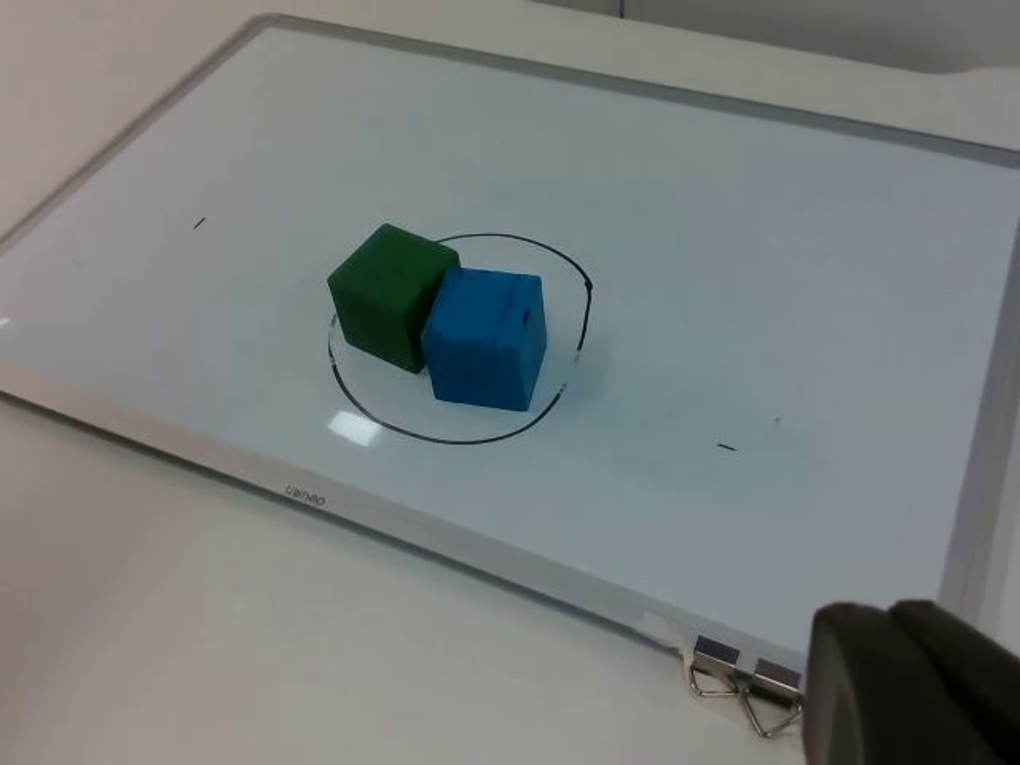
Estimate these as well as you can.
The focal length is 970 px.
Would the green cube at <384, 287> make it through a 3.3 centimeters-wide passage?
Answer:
no
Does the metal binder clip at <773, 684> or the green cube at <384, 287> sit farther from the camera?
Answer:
the green cube
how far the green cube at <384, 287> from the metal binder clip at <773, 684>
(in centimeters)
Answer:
approx. 25.7 centimeters
